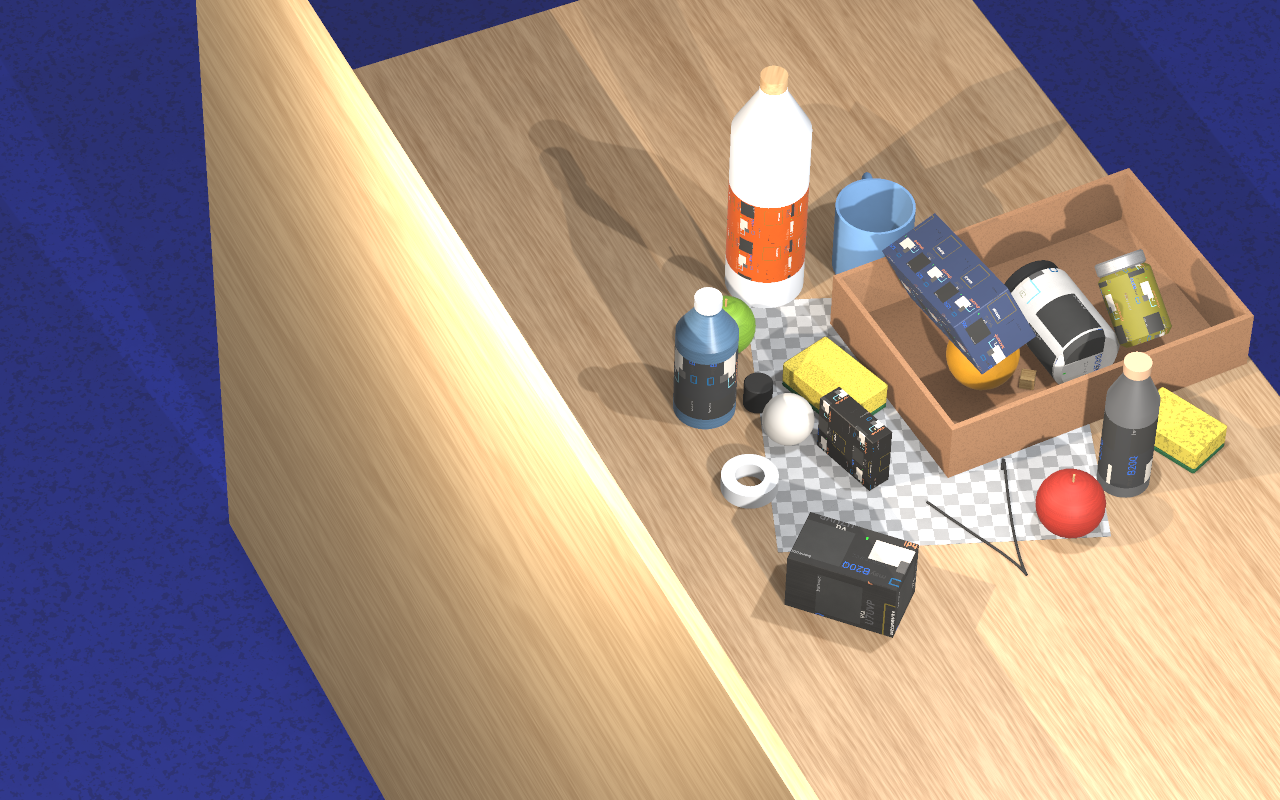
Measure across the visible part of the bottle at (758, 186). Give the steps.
True span ≈ 8.7 cm
Edge pixels: (728, 185), (808, 188)
Span in the image = sqrt((808 - 728)^2 + (188 - 185)^2) = 80 px
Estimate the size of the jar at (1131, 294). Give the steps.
True span ≈ 9.5 cm
Edge pixels: (1118, 257), (1147, 340)
Span in the image = sqrt((1147 - 1118)^2 + (340 - 257)^2) = 88 px
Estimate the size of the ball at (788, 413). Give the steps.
True span ≈ 5.6 cm
Edge pixels: (788, 393), (788, 445)
Span in the image = 445 - 393 = 52 px
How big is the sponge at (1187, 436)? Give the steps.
True span ≈ 7.2 cm
Edge pixels: (1158, 418), (1215, 453)
Span in the image = sqrt((1215 - 1158)^2 + (453 - 418)^2) = 67 px
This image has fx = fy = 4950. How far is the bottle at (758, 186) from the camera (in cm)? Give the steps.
Depth = focal length * true span / span in the image = 4950 * 8.7 / 80 = 538.3 cm
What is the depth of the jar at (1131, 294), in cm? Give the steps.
Depth = focal length * true span / span in the image = 4950 * 9.5 / 88 = 534.4 cm
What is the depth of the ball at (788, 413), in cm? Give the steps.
Depth = focal length * true span / span in the image = 4950 * 5.6 / 52 = 533.1 cm
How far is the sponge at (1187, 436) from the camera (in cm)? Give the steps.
Depth = focal length * true span / span in the image = 4950 * 7.2 / 67 = 531.9 cm
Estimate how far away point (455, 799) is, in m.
5.618
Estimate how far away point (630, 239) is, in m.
5.569
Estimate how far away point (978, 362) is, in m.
5.293
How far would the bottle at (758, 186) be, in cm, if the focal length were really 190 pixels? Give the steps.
Depth = focal length * true span / span in the image = 190 * 8.7 / 80 = 20.7 cm
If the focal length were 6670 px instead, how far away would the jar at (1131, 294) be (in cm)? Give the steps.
Depth = focal length * true span / span in the image = 6670 * 9.5 / 88 = 720.1 cm
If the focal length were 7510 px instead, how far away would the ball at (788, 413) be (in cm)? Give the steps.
Depth = focal length * true span / span in the image = 7510 * 5.6 / 52 = 808.8 cm
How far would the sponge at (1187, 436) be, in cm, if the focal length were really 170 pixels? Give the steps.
Depth = focal length * true span / span in the image = 170 * 7.2 / 67 = 18.3 cm
